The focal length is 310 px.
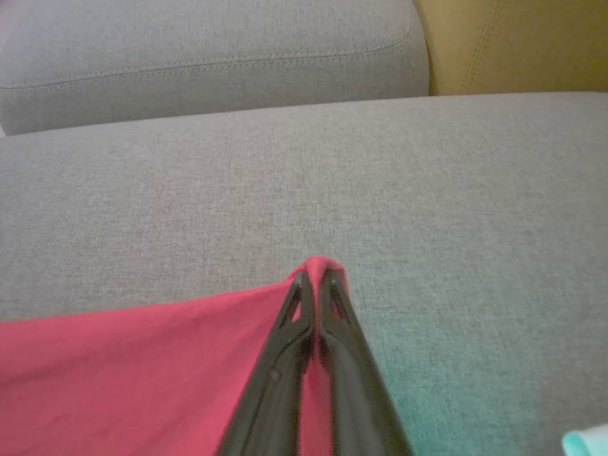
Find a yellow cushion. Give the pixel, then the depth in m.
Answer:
(564, 44), 0.306 m

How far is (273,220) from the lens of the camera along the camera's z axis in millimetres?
175

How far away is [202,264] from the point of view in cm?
16.2

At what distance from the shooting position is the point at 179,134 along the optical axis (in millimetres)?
233

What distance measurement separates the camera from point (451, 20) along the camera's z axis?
1.164ft

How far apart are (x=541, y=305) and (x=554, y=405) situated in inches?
1.69

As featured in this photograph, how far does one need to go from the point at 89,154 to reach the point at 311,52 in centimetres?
24.5

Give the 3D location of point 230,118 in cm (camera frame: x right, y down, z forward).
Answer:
(-5.5, -8.2, 24.1)

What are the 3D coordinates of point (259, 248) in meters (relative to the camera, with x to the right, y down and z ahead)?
(-0.024, 0.011, 0.165)

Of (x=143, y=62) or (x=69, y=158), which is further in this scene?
(x=143, y=62)

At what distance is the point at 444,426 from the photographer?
0.113 meters

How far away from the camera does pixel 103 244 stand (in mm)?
176

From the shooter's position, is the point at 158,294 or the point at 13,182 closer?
the point at 158,294

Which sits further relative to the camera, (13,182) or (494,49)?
(494,49)

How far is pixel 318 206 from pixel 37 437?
0.556 ft

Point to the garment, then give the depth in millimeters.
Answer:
(95,367), 136 millimeters

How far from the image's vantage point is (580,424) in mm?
108

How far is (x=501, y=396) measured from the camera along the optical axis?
11.7 cm

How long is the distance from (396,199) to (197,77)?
0.291 metres
